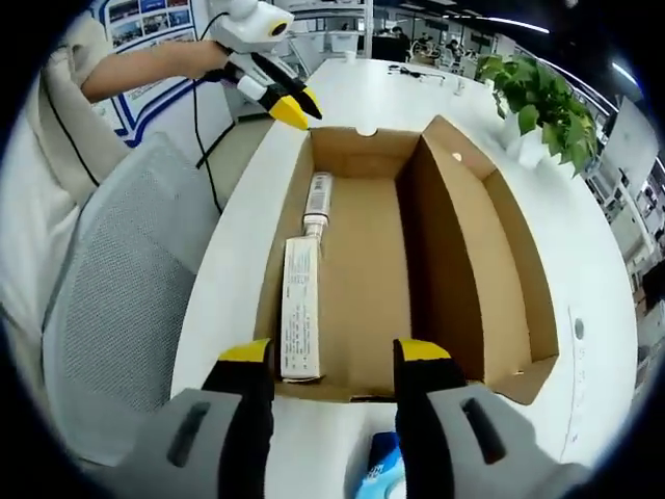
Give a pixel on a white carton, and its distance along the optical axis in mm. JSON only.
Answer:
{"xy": [301, 307], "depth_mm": 158}

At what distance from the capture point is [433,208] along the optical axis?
0.715 feet

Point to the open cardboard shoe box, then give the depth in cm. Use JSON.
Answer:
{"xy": [364, 261], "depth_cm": 24.7}

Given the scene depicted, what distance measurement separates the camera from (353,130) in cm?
25.6

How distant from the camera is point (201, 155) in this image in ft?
5.432

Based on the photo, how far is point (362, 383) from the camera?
176mm

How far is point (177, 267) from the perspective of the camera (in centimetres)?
24.1

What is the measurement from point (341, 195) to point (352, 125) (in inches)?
9.47

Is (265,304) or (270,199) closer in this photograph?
(265,304)

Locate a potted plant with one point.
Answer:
(536, 88)

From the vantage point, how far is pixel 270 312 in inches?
5.98

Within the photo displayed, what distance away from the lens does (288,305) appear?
15.9 centimetres

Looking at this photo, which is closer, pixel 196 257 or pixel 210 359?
pixel 210 359

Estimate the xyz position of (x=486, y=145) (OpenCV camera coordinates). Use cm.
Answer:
(39.5, -25.9, 41.7)

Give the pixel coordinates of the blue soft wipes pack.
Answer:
[379,473]

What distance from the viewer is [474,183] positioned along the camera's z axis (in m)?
0.269

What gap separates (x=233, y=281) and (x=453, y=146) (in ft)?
1.146

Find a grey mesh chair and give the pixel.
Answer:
(114, 312)

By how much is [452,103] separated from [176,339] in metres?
0.975

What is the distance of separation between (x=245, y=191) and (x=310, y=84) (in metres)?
0.617

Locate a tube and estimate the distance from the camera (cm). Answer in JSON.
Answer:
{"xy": [316, 198], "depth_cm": 26.5}

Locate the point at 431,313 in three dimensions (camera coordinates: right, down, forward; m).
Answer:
(0.097, 0.067, 0.194)

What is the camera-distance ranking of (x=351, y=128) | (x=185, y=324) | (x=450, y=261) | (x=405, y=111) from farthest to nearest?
(x=405, y=111)
(x=351, y=128)
(x=185, y=324)
(x=450, y=261)
